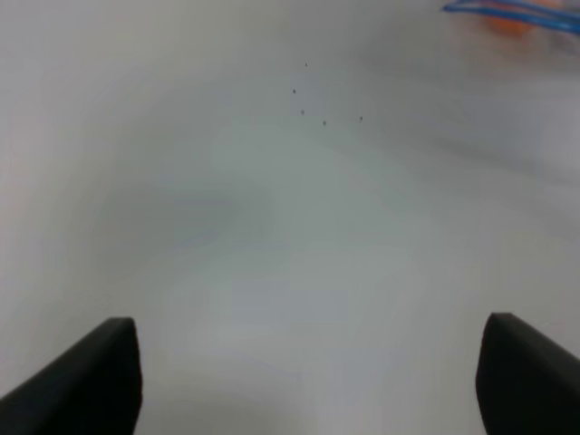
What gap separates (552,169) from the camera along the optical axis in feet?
1.60

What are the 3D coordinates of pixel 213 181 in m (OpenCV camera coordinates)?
(-0.070, -0.034, 0.472)

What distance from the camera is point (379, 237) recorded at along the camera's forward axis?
449 mm

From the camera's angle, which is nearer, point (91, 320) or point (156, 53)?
point (91, 320)

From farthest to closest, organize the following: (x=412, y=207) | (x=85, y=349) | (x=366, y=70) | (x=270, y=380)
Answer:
(x=366, y=70), (x=412, y=207), (x=270, y=380), (x=85, y=349)

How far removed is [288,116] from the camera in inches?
20.09

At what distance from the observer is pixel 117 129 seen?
0.50m

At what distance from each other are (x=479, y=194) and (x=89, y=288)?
1.074ft

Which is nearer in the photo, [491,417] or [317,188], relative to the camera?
[491,417]

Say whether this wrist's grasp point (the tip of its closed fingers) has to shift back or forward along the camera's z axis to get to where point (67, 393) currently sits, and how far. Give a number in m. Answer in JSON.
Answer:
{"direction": "back", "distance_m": 0.034}

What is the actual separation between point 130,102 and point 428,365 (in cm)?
34.7

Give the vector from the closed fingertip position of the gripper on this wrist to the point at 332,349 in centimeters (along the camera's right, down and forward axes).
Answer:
(2.4, 6.4, 27.8)

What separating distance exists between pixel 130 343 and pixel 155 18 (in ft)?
1.71

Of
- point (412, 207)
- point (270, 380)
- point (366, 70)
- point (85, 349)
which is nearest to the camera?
point (85, 349)

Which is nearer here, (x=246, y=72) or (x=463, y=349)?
(x=463, y=349)

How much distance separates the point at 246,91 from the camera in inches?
20.66

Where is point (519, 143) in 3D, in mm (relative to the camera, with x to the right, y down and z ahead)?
(203, -70, 500)

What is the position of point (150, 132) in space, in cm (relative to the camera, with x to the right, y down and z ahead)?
(-13.0, -7.9, 49.7)

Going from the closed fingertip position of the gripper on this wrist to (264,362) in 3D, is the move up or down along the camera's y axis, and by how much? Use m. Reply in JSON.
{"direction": "down", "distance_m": 0.072}

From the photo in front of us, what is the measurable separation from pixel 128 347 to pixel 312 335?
30.1 centimetres

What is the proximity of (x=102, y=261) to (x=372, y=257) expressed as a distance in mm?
213

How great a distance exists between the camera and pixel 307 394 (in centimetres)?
38.6

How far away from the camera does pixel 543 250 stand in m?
0.45

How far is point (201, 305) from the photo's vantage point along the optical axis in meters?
0.42

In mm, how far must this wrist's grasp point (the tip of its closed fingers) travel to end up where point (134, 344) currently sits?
39

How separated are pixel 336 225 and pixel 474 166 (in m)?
0.14

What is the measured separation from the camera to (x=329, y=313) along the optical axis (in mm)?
416
